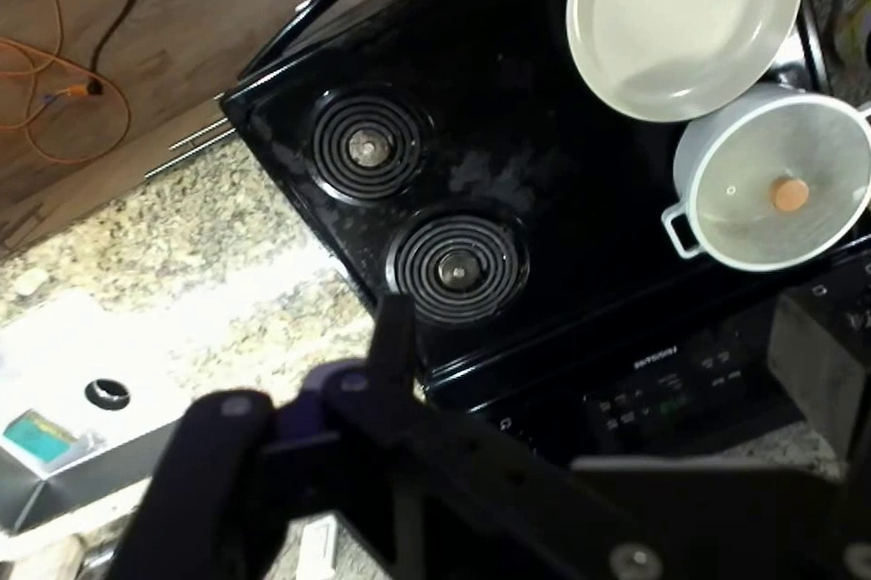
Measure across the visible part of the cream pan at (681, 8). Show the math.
Physical size ≈ 29.7 cm
Opposite edges: (567, 24), (791, 24)
Size in pixels = 791 - 567 = 224 px
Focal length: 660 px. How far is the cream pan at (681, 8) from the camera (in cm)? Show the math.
Depth = focal length · physical size / size in pixels = 660 · 29.7 / 224 = 87.5 cm
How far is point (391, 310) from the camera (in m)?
0.145
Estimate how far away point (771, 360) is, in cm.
16.1
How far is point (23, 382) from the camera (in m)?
1.166
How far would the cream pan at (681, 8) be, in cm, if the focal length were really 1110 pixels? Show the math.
Depth = focal length · physical size / size in pixels = 1110 · 29.7 / 224 = 147.2 cm
